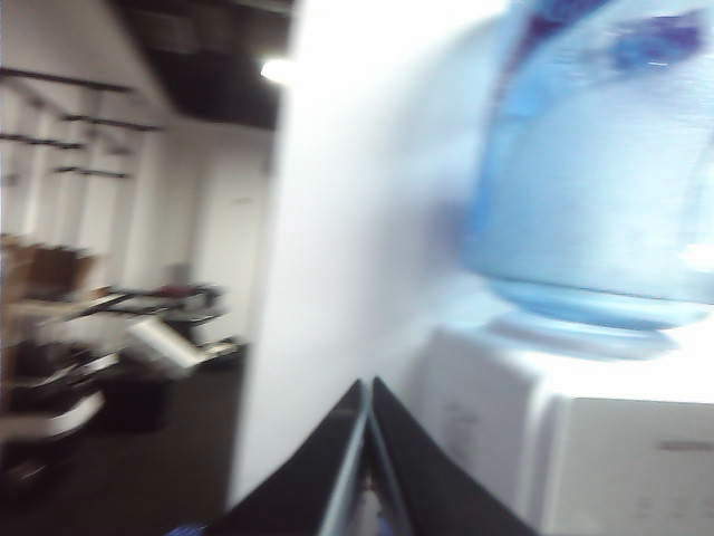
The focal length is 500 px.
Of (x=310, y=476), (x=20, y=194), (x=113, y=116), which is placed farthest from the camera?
(x=113, y=116)

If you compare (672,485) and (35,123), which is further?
(35,123)

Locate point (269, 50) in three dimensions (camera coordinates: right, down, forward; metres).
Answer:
(-0.741, -1.665, 3.869)

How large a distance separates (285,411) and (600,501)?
350 millimetres

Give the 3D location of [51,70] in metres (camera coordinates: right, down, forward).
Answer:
(-2.002, -1.263, 3.225)

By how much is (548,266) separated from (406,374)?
0.250 metres

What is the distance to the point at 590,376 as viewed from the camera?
0.415 m

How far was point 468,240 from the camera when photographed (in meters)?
0.539

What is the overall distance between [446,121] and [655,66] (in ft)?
0.791

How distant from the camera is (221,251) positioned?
4807mm

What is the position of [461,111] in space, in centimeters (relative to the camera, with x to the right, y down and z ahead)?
(11.2, -18.8, 60.2)

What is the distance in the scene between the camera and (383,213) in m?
0.598

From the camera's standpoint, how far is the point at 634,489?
39.9 centimetres

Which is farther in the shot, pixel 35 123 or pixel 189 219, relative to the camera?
pixel 189 219

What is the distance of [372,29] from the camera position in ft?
1.888

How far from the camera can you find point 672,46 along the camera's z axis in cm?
39.6

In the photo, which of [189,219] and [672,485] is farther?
[189,219]

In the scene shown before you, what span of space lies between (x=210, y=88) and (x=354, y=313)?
4438 millimetres

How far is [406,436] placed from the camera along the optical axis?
0.084 m

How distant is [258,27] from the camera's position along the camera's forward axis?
3.605m

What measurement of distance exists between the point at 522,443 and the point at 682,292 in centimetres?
18.5

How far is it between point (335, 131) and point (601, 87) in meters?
0.281

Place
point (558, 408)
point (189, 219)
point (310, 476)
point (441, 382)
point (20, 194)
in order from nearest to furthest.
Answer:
1. point (310, 476)
2. point (558, 408)
3. point (441, 382)
4. point (20, 194)
5. point (189, 219)
